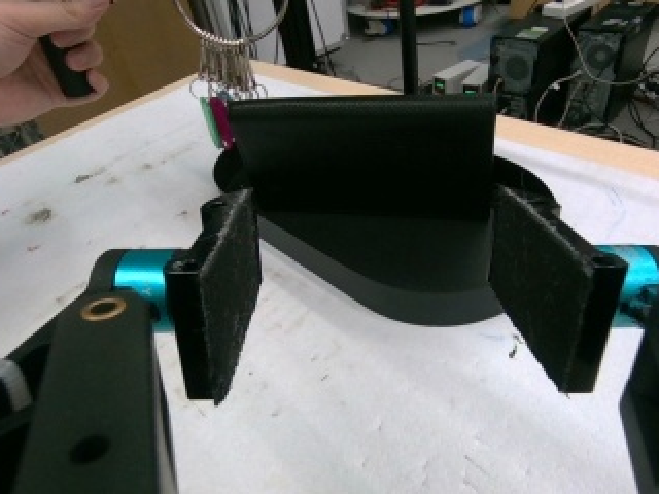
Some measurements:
From the camera's point of view, which is nearer: the point at <330, 418> or the point at <42, 93>?
The point at <330, 418>

In this picture, how far from the camera is the point at <344, 140>?
31.0 centimeters

What's the camera's distance to the point at <633, 180>?
33.3 centimeters

What depth would a depth sensor at the camera report for the point at <103, 46>?
167.0 centimeters

What's the spatial distance between the point at <505, 258> and the point at <330, 418>?
15.8 centimeters

In terms of depth, which comes first from the camera: the point at <559, 266> or the point at <505, 258>?
The point at <559, 266>

Please give distance of the point at <559, 266> from the point at <103, 46>.
196.6 centimeters

How much is the distance from the point at <344, 140> to the point at <42, 93>?
22.9 centimeters

